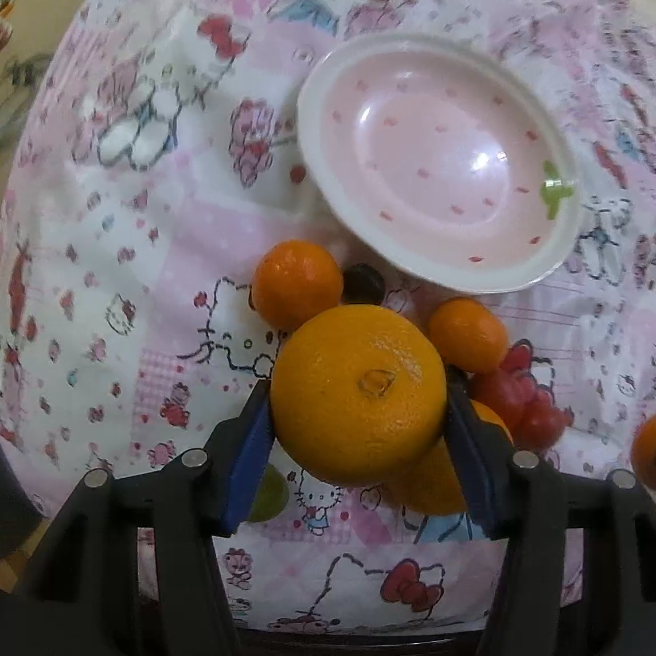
If detections are sorted by top-left-origin y in descending order, which comes first, the green fruit at [272, 495] or the dark round fruit at [364, 286]? Return JSON.
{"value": "the green fruit"}
To move the pink plate at [428, 146] closer to the middle of the picture, which way would it have to go, right or left? Return JSON.
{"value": "left"}
To bring the pink plate at [428, 146] to the middle of the view, should the viewport pan left or right? Return JSON.
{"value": "right"}
